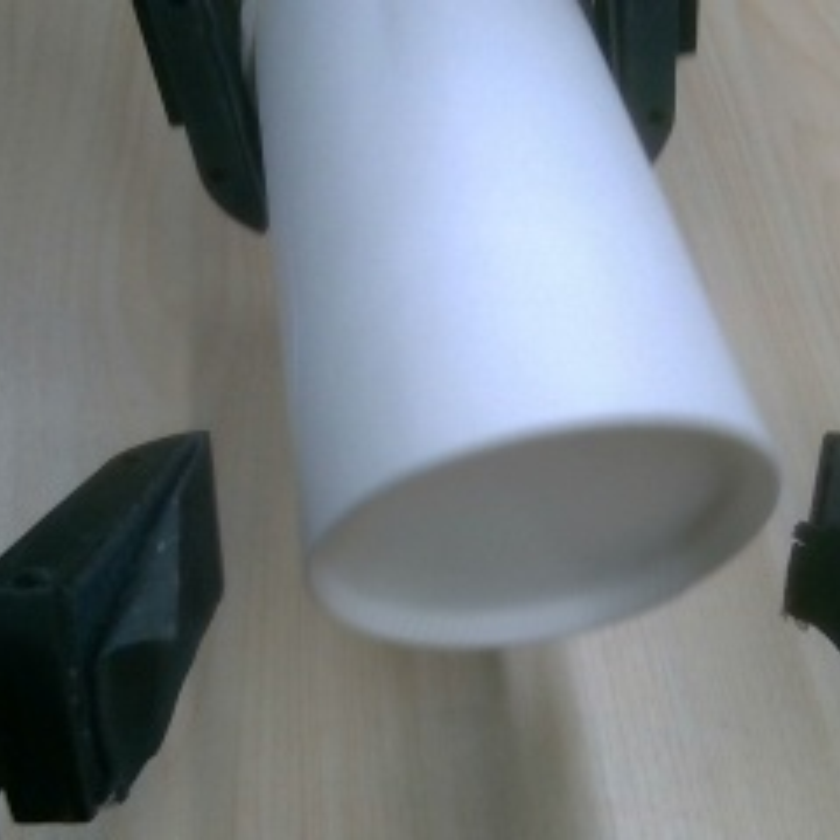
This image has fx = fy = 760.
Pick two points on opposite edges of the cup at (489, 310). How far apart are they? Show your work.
True size ≈ 5.1 cm
Endpoints: (283, 334), (700, 286)
Apparent size = √((700 - 283)² + (334 - 286)²) = 420 px
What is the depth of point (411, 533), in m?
0.085
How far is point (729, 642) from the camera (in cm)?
15.8
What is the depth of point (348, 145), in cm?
9.5
